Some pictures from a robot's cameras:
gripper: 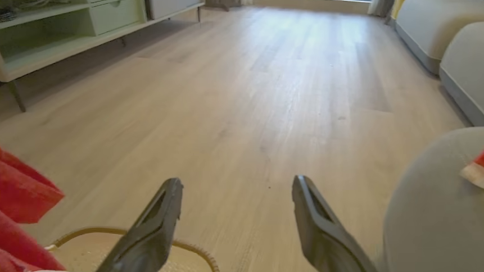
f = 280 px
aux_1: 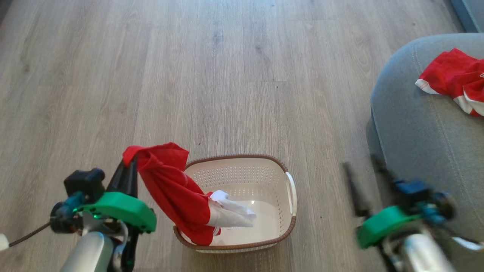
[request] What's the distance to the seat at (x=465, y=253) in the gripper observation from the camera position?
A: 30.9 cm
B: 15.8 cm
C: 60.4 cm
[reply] A
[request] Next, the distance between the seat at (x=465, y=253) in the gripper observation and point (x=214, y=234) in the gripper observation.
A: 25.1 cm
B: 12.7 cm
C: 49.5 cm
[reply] C
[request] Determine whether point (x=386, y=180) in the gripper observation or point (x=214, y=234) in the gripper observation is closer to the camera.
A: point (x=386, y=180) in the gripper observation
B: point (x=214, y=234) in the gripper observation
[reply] B
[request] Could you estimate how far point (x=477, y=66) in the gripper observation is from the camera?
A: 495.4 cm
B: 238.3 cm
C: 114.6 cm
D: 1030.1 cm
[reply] C
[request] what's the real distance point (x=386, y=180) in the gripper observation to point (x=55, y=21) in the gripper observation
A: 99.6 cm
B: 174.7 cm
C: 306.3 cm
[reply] B
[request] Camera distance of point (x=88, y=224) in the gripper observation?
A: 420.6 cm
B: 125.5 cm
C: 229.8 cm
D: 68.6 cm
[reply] D
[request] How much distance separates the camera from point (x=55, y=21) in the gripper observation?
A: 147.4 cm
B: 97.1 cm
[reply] A
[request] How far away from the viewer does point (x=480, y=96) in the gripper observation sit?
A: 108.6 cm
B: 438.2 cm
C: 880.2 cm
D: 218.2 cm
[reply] A
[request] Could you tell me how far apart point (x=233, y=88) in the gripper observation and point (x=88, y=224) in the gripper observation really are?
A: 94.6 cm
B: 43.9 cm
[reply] A
